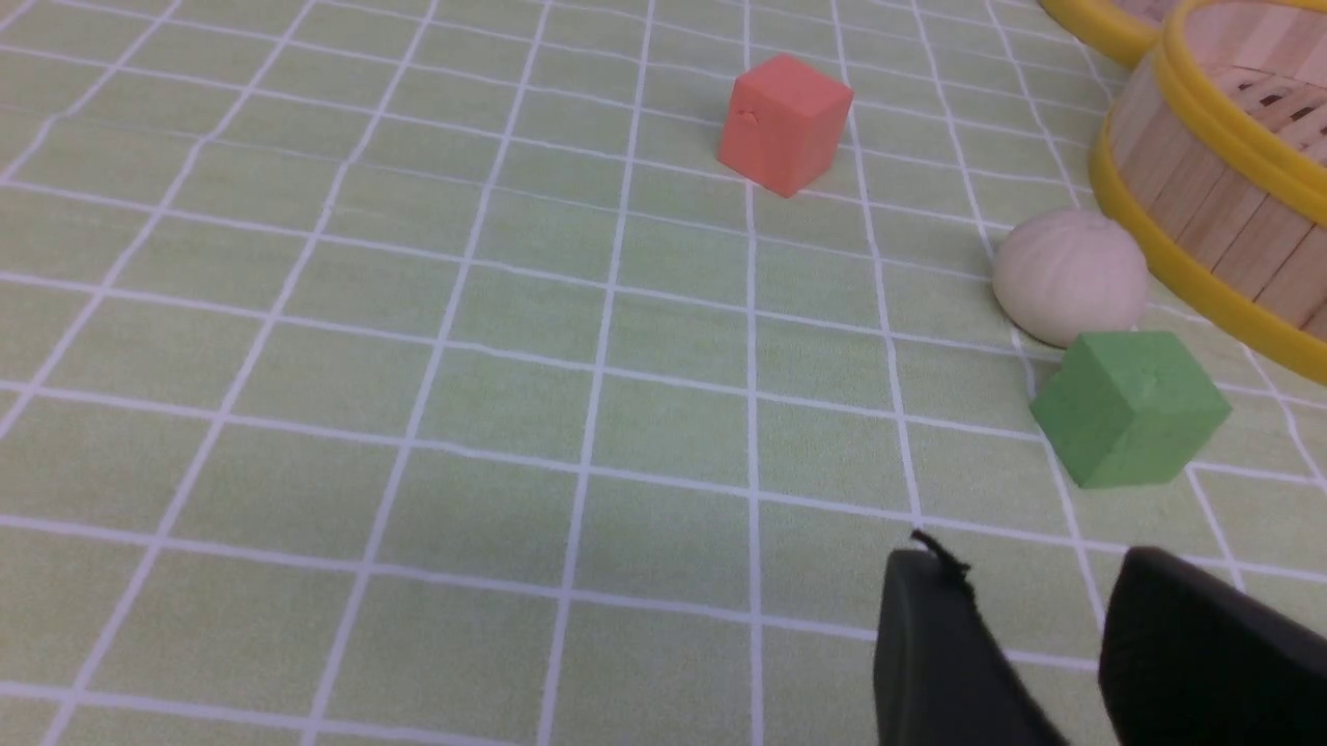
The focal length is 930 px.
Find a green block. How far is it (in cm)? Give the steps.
Location: (1131, 407)
Endpoints: (1066, 467), (1185, 348)
Size in the image = √((1185 - 1066)² + (467 - 348)²) = 168 px
True size ≈ 5.0 cm
Depth = focal length × true size / size in the image = 930 × 5.0 / 168 = 27.7 cm
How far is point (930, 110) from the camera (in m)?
0.443
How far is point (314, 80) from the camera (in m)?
0.367
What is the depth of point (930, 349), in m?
0.319
